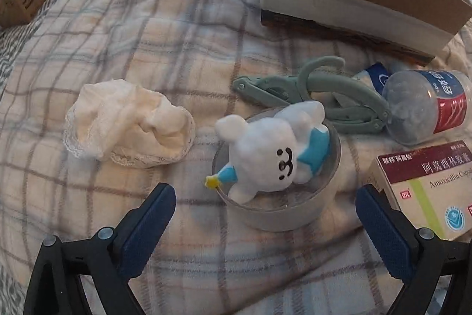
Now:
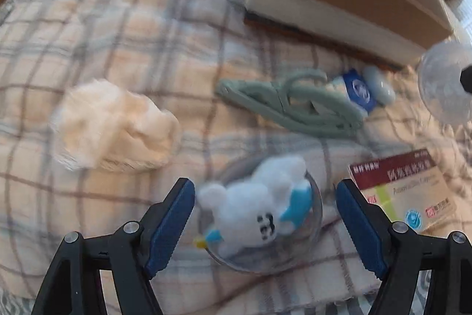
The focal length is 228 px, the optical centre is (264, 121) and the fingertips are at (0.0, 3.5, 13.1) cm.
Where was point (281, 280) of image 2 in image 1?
[295, 292]
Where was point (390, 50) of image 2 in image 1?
[414, 38]
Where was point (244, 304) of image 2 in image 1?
out of view
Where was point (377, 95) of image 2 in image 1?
[406, 88]
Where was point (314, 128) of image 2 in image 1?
[339, 124]
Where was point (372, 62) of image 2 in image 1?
[398, 56]
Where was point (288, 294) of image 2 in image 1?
[302, 309]
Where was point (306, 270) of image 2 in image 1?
[326, 282]
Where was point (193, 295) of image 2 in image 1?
[197, 301]
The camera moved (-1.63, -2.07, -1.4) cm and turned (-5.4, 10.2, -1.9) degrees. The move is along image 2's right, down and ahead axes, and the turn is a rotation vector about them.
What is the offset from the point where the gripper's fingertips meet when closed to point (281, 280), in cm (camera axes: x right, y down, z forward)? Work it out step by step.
In image 1: (295, 292)
Lens distortion: noticeable, but triangulation still works here
Corrected for the turn = (295, 292) rotated by (5.4, -10.2, 1.9) degrees = (249, 260)
Disparity in x = 249 - 281 = -32 px
Pixels from centre = 249 - 264 = -15 px
Depth = (focal length · move right - pixels from centre · move ahead) / disparity = (228 · (-1.63) - (-15) · (-1.4)) / (-32) = (-371.64 - 21) / (-32) = -392.64 / (-32) = 12.3 cm
Right of the camera ≈ 1.1 cm
Down from the camera ≈ 10.4 cm
From the fingertips = (right, down, depth) - fingertips = (1.1, 10.4, 12.3) - (0.0, 3.5, 13.1) = (1.1, 6.9, -0.8) cm
Between the fingers? no
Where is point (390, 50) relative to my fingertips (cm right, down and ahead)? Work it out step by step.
In image 1: (414, 38)
Lens distortion: too large to triangulate
Estimated depth ≈ 20.6 cm
Right of the camera ≈ 13.4 cm
Down from the camera ≈ -7.6 cm
From the fingertips = (right, down, depth) - fingertips = (13.4, -7.6, 20.6) - (0.0, 3.5, 13.1) = (13.4, -11.1, 7.5) cm
Between the fingers? no
